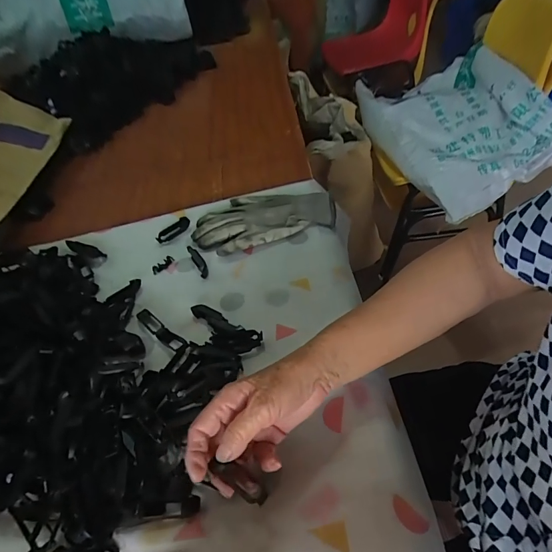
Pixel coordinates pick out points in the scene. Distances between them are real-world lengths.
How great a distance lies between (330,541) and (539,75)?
93.0cm

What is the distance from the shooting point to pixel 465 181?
2.656 ft

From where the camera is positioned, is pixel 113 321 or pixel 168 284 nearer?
pixel 113 321

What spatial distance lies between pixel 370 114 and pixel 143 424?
1.027 m

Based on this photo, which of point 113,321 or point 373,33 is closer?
point 113,321

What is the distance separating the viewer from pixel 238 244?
55.0 cm

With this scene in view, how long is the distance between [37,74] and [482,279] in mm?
1017

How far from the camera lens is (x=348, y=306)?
0.501m

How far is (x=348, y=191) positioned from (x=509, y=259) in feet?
2.026

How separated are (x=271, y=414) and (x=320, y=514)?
0.335 feet

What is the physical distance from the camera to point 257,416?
0.305 metres

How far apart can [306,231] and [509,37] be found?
683 mm

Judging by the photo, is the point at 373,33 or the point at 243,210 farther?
the point at 373,33

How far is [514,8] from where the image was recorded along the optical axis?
834 mm

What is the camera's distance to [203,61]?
1.159 m

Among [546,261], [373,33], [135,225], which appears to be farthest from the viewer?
[373,33]

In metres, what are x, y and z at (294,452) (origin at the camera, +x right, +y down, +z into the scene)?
(0.017, 0.167, 0.349)

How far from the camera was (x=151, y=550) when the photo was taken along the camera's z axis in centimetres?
31.9

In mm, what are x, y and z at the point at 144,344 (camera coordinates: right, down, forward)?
(-161, 86, 485)

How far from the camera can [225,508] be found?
0.329 meters

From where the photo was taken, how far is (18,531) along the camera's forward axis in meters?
0.334

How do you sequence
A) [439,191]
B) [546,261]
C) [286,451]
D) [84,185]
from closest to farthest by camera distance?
[546,261]
[286,451]
[84,185]
[439,191]

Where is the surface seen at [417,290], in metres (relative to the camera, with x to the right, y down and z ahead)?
(0.139, 0.015, 0.368)
